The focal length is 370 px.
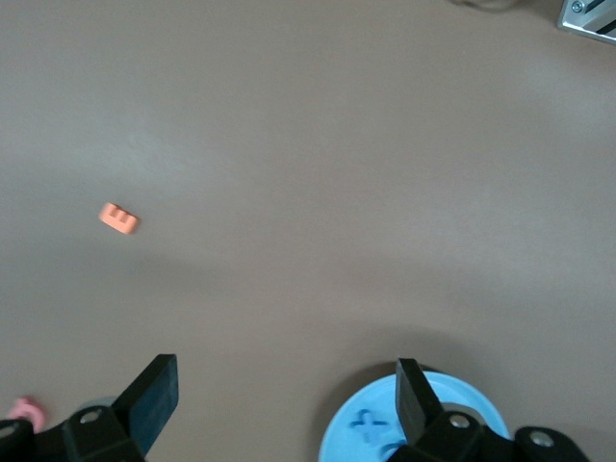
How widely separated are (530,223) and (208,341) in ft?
1.195

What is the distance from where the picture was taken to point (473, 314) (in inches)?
15.68

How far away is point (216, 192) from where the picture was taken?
385 millimetres

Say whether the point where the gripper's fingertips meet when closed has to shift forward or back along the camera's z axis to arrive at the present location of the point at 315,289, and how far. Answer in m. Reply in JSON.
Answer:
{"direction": "forward", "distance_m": 0.228}

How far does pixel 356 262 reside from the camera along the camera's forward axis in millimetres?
392

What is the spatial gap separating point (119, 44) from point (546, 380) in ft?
1.882

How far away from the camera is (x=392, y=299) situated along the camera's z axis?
39.5 cm

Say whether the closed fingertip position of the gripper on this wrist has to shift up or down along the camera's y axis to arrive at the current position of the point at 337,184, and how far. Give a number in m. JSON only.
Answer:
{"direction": "up", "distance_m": 0.115}

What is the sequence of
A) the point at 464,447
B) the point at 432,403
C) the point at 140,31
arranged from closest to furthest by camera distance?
1. the point at 464,447
2. the point at 432,403
3. the point at 140,31

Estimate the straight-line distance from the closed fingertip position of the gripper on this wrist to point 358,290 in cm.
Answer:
23.7

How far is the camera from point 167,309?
1.276 feet

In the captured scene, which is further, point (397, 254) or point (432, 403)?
point (397, 254)

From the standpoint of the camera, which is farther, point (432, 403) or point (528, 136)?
point (528, 136)

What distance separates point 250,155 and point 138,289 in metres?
0.182

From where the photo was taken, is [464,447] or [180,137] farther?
[180,137]

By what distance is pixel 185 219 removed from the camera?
38.5 centimetres

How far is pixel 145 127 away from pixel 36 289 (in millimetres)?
203

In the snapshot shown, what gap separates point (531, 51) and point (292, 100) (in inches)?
10.10

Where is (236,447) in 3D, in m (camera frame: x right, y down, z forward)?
(-0.080, 0.228, 0.398)

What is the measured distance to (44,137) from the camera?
14.87 inches

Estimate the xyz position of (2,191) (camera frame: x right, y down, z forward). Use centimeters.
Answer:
(-31.6, -4.5, 37.9)

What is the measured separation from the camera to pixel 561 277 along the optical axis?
39.9cm

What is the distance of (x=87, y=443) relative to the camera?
0.092m

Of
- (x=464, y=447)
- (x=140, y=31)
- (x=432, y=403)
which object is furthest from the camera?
(x=140, y=31)

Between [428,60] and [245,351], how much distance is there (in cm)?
36.0

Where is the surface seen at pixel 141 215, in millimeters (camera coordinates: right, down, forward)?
(-175, -21, 384)

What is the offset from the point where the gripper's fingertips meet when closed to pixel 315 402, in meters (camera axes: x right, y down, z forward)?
(0.015, 0.118, 0.234)
